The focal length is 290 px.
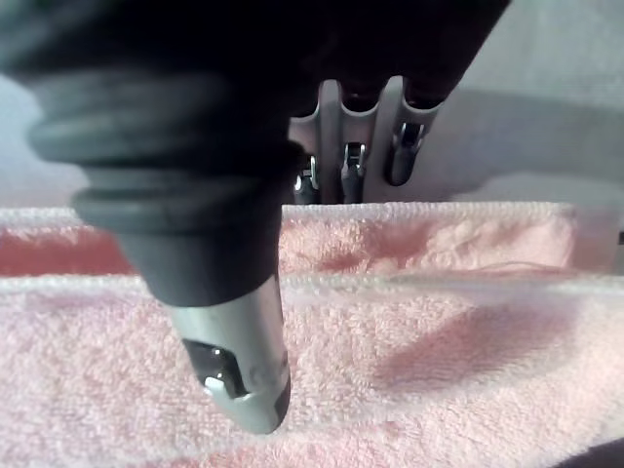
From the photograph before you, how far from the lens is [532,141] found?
0.405 feet

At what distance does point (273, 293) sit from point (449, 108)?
103 mm

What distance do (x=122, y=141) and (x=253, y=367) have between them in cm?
5.4

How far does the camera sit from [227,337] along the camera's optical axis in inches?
2.48

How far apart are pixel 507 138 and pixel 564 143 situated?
0.084 feet

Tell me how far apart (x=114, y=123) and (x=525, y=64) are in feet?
0.46

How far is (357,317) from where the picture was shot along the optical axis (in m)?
0.12

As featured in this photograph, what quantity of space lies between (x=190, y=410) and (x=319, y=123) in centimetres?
11.8

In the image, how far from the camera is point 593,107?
0.384ft

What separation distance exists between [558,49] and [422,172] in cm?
6.3

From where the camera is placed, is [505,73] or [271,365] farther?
[505,73]

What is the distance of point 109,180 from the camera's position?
2.34 inches

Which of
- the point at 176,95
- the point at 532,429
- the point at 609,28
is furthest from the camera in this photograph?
the point at 532,429

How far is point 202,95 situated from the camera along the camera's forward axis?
4.4 cm

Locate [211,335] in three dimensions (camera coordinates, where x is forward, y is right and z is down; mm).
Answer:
(62, -20, 19)

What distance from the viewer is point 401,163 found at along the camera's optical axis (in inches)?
4.85

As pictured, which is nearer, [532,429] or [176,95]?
[176,95]

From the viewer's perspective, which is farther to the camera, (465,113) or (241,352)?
(465,113)

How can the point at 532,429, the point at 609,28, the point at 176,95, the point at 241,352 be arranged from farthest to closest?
1. the point at 532,429
2. the point at 609,28
3. the point at 241,352
4. the point at 176,95

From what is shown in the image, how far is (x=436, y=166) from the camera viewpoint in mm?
128

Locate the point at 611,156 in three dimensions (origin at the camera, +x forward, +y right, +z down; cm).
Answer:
(12.6, 13.4, -3.9)

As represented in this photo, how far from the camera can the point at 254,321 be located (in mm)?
65

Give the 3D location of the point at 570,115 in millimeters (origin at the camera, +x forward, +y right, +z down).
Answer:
(119, 109, -53)
